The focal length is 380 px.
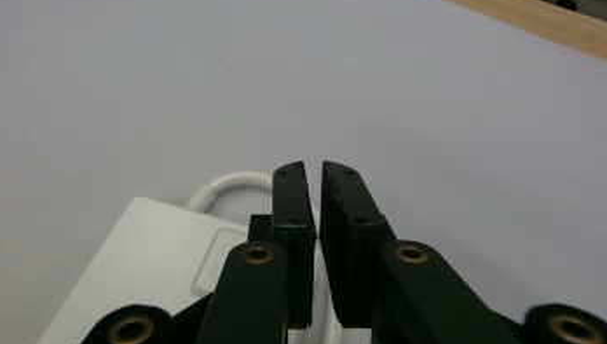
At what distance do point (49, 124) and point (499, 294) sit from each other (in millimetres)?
253

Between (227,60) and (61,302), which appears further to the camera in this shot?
(227,60)

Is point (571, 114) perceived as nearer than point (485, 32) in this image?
Yes

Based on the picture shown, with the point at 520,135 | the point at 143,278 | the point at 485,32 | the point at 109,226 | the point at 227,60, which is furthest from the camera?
the point at 485,32

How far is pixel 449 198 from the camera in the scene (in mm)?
197

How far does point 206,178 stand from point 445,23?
22.0cm

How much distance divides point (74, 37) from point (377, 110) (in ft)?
0.74

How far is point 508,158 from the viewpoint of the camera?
215 mm

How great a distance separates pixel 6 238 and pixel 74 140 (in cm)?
6.3

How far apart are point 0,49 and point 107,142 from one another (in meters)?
0.14

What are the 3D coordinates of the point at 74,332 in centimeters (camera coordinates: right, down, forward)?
(-8.0, 5.6, 12.6)

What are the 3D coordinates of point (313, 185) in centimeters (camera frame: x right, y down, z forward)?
(0.5, 0.7, 19.7)

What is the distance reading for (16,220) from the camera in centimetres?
17.6

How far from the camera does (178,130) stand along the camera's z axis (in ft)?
0.71

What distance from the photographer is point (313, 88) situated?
24.4cm

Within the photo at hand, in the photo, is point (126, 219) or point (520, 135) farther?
point (520, 135)

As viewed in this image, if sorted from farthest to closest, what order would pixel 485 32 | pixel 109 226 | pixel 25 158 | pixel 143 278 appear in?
1. pixel 485 32
2. pixel 25 158
3. pixel 109 226
4. pixel 143 278

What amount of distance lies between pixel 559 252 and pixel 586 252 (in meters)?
0.01

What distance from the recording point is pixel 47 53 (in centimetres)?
25.7

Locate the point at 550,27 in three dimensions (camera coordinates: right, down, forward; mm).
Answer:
(206, -122, 328)

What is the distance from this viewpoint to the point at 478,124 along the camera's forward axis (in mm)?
230

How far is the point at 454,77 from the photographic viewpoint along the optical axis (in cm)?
25.6

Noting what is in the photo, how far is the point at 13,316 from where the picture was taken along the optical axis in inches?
5.89
